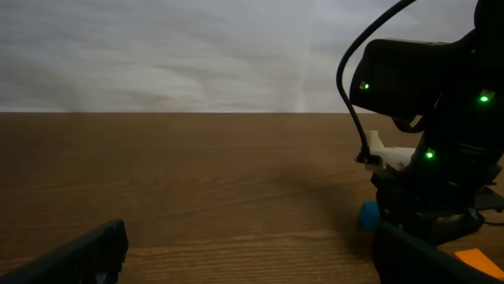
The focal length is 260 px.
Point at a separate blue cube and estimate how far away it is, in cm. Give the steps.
Location: (370, 212)
Edge pixels: (369, 201), (369, 230)
Span in pixels = 230 − 201 = 29 px
Physical span ≈ 3.8 cm
Distance from the camera = focal length × physical span / span in pixels = 260 × 3.8 / 29 = 34.1 cm
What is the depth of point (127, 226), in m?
0.315
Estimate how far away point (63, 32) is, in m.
0.506
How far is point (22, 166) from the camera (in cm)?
40.2
